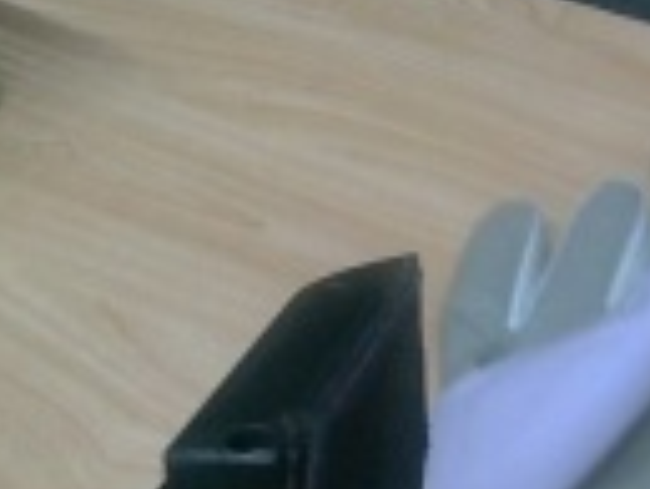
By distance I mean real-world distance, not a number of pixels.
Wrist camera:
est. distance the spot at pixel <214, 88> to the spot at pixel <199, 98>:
1 cm
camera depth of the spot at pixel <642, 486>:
28 cm
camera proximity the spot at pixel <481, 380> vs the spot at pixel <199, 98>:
the spot at pixel <481, 380>
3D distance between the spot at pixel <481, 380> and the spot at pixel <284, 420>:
24 cm
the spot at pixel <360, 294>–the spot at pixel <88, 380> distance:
31 cm
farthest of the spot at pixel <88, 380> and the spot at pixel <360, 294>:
the spot at pixel <88, 380>
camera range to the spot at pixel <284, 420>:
7 cm
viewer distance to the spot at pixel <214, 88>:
50 cm
